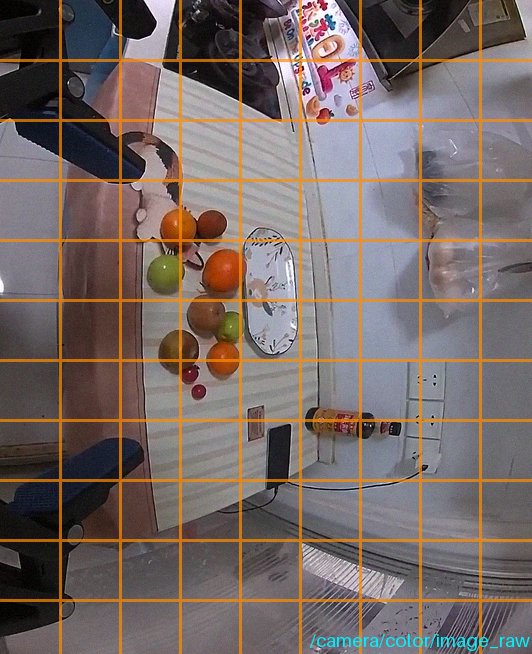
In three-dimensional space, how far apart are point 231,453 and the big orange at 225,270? 36.3 centimetres
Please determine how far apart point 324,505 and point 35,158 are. 157.4 centimetres
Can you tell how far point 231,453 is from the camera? 59.4 centimetres
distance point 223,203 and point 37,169 95.9 centimetres
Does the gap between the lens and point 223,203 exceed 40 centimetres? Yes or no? Yes
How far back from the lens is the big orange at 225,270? 53.5 centimetres
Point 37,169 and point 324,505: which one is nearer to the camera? Point 324,505
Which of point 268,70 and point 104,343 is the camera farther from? Point 268,70
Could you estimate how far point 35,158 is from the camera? 87.2 centimetres
